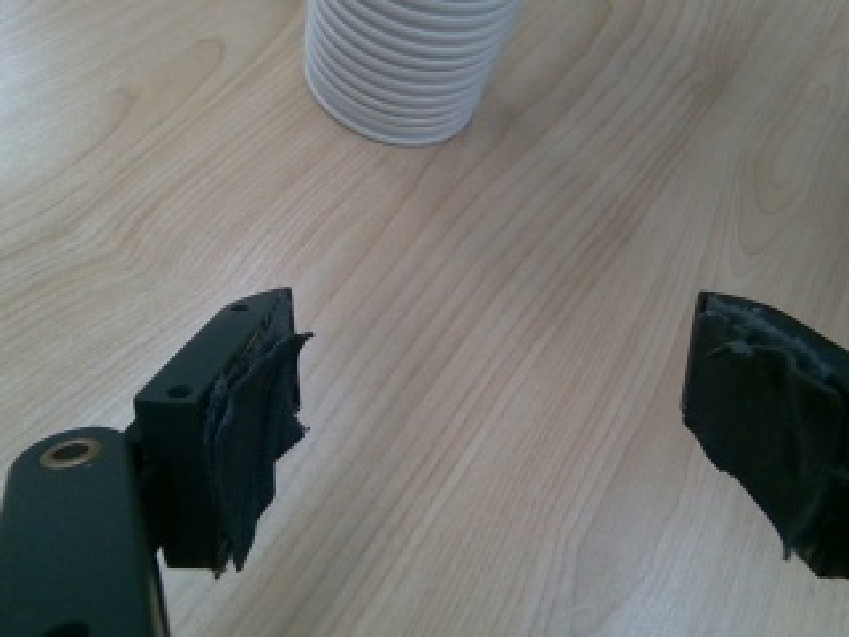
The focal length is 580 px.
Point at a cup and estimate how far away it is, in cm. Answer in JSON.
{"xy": [401, 54], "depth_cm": 19.0}
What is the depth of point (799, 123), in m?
0.30
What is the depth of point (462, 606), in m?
0.16
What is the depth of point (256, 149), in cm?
20.7
